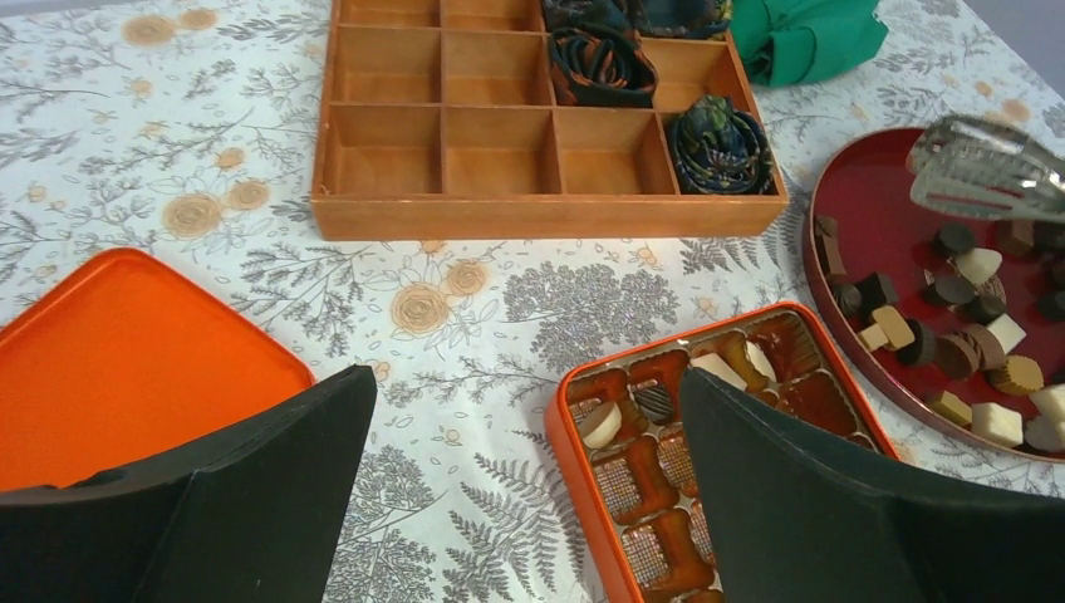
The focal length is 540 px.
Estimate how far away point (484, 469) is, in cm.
33.9
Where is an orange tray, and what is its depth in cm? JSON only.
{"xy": [138, 367], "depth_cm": 33.6}
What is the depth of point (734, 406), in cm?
11.1
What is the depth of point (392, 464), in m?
0.333
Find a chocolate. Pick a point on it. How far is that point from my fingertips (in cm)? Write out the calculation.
Where the fingertips would meet: pixel (527, 375), depth ~ 14.9 cm
Chocolate: pixel (956, 239), depth ~ 44.3 cm
Ahead = object depth - fingertip depth = 44.3 - 14.9 = 29.4 cm
Right of the fingertips ~ 35.2 cm
Down from the fingertips ~ -7.5 cm
Total distance = sqrt(ahead**2 + right**2 + down**2) = sqrt(29.4**2 + 35.2**2 + (-7.5)**2) = 46.5 cm
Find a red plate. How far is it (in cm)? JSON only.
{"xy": [863, 187], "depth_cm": 48.3}
